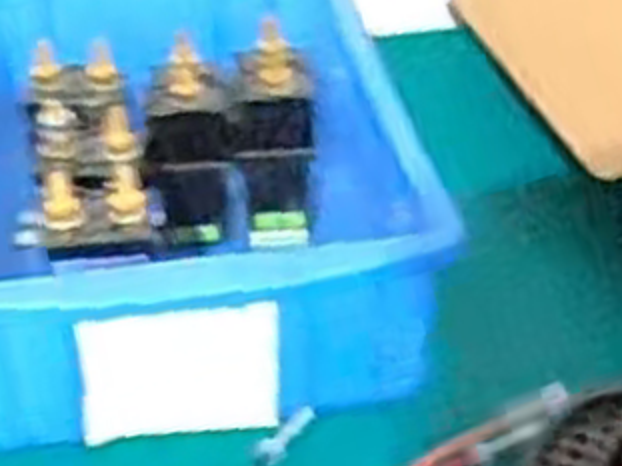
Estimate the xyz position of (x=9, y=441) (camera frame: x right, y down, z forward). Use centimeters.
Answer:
(-10.2, 7.0, 48.7)

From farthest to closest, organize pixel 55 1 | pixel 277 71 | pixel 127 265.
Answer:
1. pixel 55 1
2. pixel 277 71
3. pixel 127 265

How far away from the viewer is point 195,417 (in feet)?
1.607

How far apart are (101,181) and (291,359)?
0.286 ft

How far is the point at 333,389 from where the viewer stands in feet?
1.648

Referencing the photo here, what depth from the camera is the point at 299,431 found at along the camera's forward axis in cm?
49.3

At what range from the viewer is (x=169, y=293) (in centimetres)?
47.0

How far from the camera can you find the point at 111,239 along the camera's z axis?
473 mm

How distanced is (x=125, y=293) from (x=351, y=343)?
0.263ft

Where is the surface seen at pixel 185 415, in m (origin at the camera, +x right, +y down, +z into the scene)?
(-0.042, 0.061, 0.489)

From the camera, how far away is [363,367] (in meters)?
0.502

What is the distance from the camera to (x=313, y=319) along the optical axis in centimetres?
48.3

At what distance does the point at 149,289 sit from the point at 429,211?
0.313 feet

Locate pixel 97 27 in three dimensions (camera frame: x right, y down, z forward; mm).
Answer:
(-94, -90, 632)

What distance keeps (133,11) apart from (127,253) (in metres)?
0.191

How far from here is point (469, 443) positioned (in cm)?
48.6

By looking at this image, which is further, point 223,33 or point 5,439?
point 223,33

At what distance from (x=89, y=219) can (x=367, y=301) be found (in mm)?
96

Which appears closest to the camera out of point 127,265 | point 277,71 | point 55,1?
point 127,265

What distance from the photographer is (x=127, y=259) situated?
47.4cm

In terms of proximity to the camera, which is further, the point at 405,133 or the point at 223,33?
the point at 223,33

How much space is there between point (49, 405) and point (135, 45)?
0.667ft

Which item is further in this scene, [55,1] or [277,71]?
[55,1]
